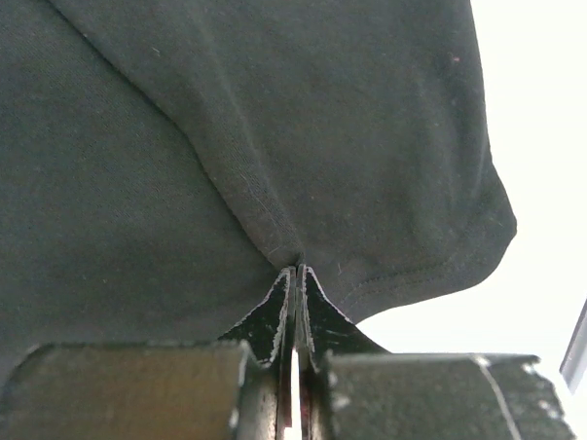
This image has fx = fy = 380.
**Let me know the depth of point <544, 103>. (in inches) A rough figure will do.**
6 in

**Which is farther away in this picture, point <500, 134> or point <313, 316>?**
point <500, 134>

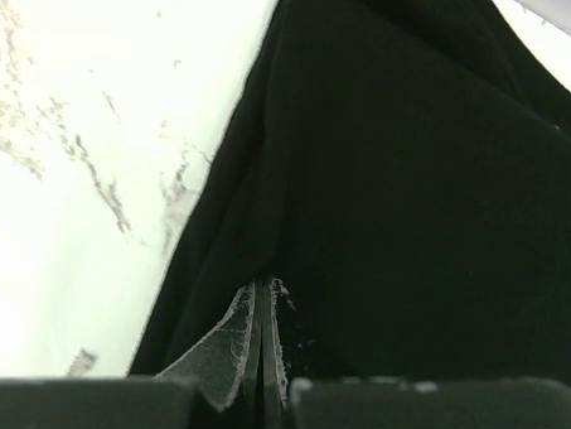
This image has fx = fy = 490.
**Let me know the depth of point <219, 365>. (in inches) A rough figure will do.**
3 in

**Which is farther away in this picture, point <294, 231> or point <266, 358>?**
point <294, 231>

